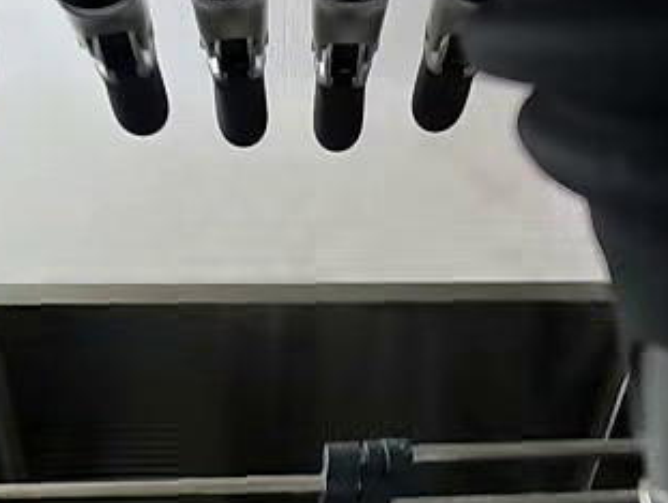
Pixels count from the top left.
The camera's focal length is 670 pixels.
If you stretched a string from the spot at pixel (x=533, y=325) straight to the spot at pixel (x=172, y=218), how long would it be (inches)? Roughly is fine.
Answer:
I get 10 inches.
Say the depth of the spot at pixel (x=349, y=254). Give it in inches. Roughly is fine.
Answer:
Depth: 18 inches.
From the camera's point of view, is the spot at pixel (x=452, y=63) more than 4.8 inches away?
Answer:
yep
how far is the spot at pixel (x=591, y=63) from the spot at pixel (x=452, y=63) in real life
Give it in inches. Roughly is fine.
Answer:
4 inches or so.
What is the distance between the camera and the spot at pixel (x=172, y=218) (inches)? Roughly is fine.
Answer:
19 inches.
